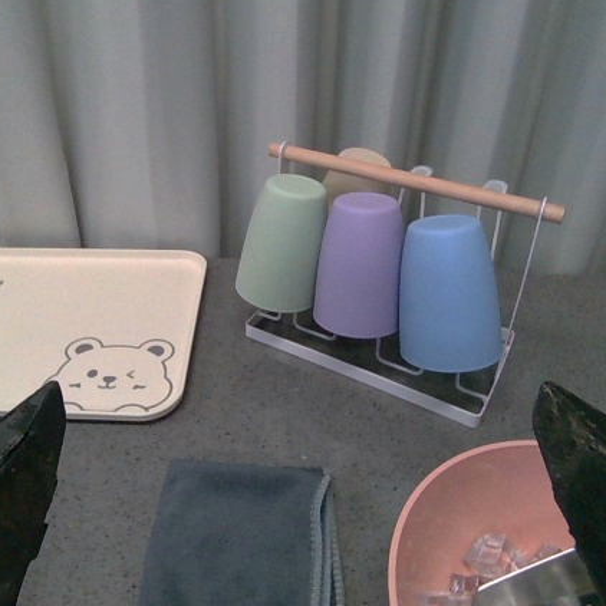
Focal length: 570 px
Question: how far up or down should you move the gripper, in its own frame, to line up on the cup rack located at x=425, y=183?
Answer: In the gripper's own frame, the vertical correction needed to align with the cup rack located at x=425, y=183 is 10.4 centimeters down.

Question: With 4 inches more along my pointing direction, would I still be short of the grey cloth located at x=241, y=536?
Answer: Yep.

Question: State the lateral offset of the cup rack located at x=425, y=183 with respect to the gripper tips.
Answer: Looks like 14.1 centimeters to the right.

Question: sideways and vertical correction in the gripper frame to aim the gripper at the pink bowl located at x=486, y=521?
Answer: It's 13.5 centimeters to the right and 22.7 centimeters down.

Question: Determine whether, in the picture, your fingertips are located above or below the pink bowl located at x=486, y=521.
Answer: The fingertips appear above the pink bowl located at x=486, y=521 in the picture.

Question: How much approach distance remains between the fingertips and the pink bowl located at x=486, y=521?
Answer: Still 13.9 centimeters.

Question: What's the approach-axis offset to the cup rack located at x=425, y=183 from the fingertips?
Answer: The cup rack located at x=425, y=183 is 36.5 centimeters ahead.

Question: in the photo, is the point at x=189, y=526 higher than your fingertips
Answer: Nope.

